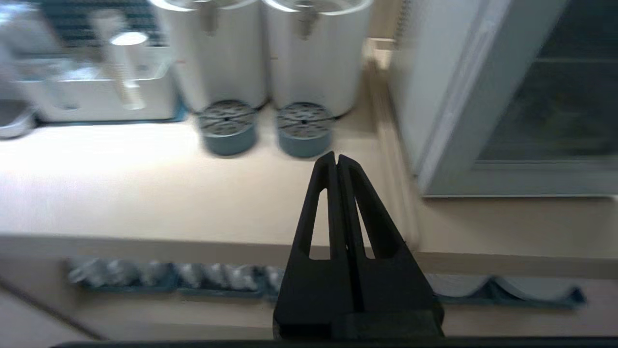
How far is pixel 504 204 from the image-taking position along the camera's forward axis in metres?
0.57

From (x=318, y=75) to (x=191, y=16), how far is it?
9.84 inches

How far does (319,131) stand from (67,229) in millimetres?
465

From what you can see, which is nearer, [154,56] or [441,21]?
[441,21]

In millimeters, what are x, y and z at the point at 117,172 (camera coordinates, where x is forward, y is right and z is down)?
(604, -371, -9)

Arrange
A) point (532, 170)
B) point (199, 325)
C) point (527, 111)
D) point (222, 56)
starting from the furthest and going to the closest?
1. point (199, 325)
2. point (222, 56)
3. point (532, 170)
4. point (527, 111)

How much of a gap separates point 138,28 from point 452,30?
0.62 m

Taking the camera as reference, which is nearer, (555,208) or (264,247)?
(264,247)

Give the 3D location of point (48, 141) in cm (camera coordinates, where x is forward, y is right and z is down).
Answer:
(66.1, -55.2, -7.5)

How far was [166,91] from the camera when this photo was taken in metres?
0.67

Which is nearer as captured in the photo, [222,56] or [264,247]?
[264,247]

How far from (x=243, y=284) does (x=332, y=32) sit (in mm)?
704

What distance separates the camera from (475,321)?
917mm

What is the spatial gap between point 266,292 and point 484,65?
80.2cm

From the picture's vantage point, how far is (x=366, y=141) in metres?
0.68

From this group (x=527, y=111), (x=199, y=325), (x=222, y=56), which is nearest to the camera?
(x=527, y=111)

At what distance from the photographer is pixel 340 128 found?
0.70 meters

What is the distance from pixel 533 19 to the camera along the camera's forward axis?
0.33 meters

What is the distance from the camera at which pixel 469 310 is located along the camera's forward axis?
93.7cm

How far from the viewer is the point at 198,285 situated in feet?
3.05

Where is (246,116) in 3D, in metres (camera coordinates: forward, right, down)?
(0.648, -0.129, -0.125)

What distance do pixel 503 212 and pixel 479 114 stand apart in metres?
0.23

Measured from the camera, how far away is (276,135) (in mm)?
649
